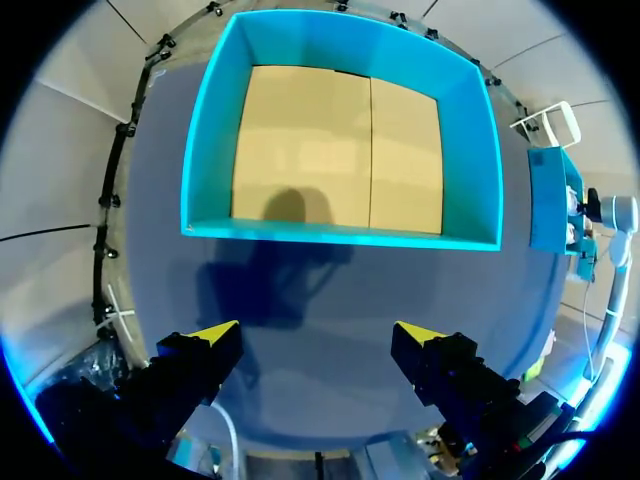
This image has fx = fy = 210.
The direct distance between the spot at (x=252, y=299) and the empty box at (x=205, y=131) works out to 25.4 cm.
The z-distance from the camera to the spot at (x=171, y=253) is 29.7 cm.
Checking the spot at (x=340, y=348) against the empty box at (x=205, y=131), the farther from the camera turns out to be the spot at (x=340, y=348).
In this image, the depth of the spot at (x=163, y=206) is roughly 28.3 cm.
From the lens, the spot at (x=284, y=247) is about 31.6 cm away.
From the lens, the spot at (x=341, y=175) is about 30.7 cm away.
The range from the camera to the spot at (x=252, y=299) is 32.2 cm.
